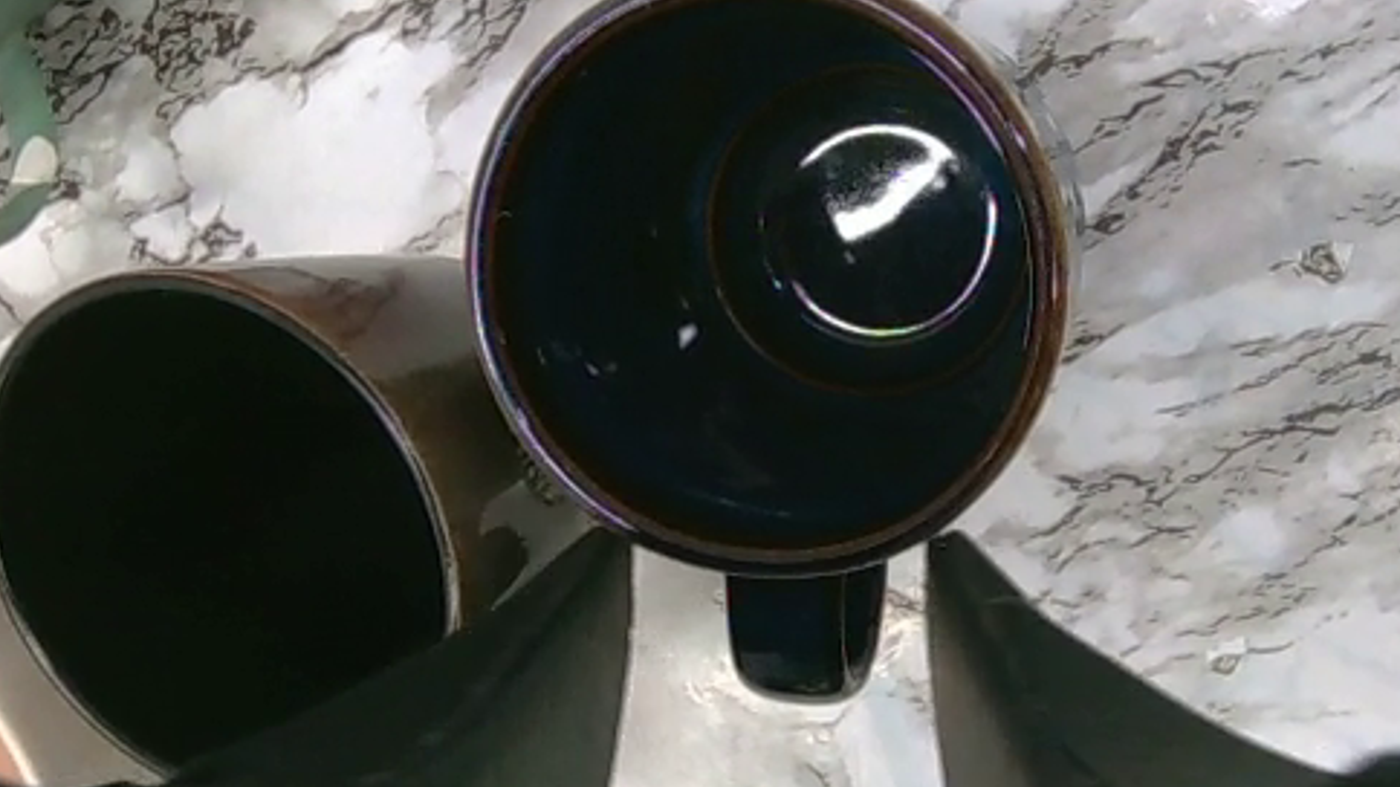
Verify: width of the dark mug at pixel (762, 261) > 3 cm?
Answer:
yes
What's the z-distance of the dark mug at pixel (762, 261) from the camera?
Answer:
Roughly 0.177 m from the viewpoint.
